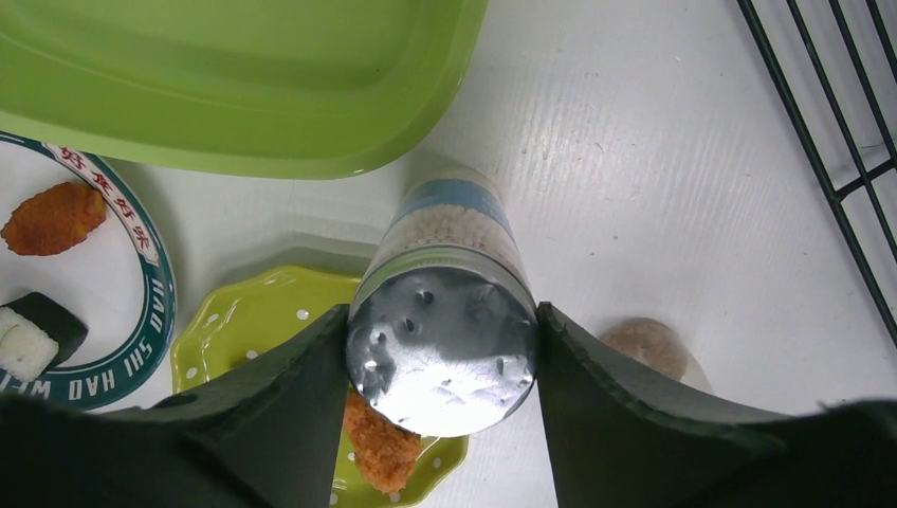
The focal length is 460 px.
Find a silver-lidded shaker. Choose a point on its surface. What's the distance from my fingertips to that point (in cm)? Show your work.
Where the fingertips would meet: at (445, 312), depth: about 14.9 cm
Silver-lidded shaker: at (440, 346), depth: about 12.1 cm
Forward = object depth - fingertip depth = 12.1 - 14.9 = -2.8 cm
Right of the fingertips: about -0.1 cm
Down from the fingertips: about 0.6 cm
Straight-line distance = sqrt(forward^2 + right^2 + down^2) = sqrt((-2.8)^2 + (-0.1)^2 + 0.6^2) = 2.9 cm
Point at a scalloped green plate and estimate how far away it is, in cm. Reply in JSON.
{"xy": [253, 312], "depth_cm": 28.2}
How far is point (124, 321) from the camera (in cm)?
28.8
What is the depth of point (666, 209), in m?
0.265
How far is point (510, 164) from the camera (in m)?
0.257
